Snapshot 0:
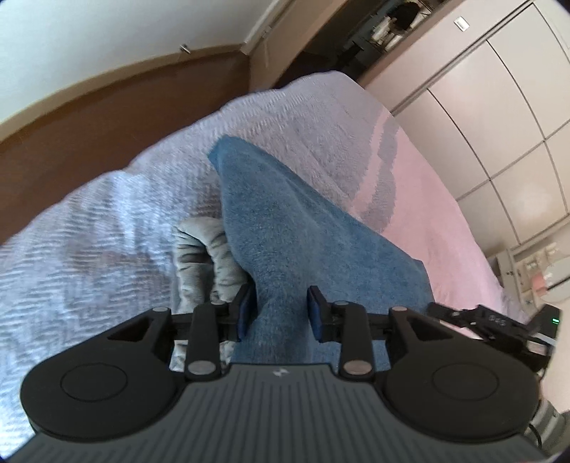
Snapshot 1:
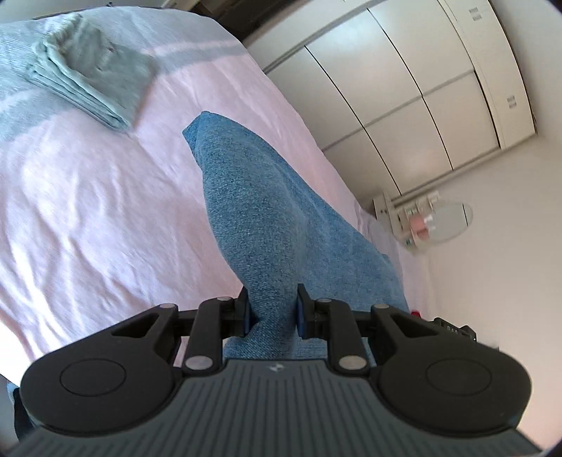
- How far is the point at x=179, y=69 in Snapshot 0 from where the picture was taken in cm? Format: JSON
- {"value_cm": 127.1}
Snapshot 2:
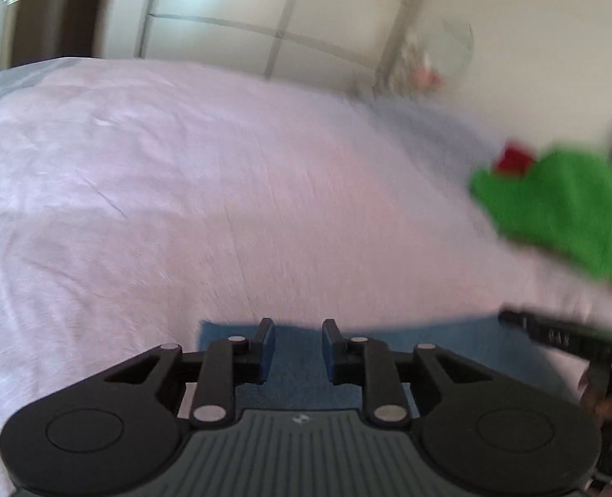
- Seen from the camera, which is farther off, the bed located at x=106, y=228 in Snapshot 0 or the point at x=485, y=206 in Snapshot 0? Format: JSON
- {"value": "point at x=485, y=206 in Snapshot 0"}
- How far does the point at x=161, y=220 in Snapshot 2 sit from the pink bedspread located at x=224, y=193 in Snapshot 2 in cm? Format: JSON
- {"value_cm": 10.1}
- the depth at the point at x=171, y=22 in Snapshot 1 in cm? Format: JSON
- {"value_cm": 61.2}
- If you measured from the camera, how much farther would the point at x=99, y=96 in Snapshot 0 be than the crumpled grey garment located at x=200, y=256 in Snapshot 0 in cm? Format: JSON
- {"value_cm": 70.7}
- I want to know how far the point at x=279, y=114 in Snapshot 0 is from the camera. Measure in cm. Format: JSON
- {"value_cm": 40.6}
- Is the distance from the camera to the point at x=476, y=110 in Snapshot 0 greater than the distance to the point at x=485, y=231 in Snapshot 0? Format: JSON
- {"value": false}
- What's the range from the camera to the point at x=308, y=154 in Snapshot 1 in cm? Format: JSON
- {"value_cm": 114.5}
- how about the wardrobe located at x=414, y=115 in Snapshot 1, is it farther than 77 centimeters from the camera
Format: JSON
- {"value": true}
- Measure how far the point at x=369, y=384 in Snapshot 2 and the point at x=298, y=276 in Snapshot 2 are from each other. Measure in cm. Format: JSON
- {"value_cm": 23.1}
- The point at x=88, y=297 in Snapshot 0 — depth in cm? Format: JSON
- {"value_cm": 16.0}
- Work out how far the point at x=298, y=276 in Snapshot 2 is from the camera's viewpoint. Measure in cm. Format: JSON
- {"value_cm": 30.4}
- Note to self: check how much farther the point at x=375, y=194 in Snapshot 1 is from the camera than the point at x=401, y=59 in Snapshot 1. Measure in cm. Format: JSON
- {"value_cm": 84.3}
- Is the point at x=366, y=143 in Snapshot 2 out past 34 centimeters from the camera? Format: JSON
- {"value": true}
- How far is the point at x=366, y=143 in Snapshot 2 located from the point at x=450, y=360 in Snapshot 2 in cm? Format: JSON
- {"value_cm": 72.6}
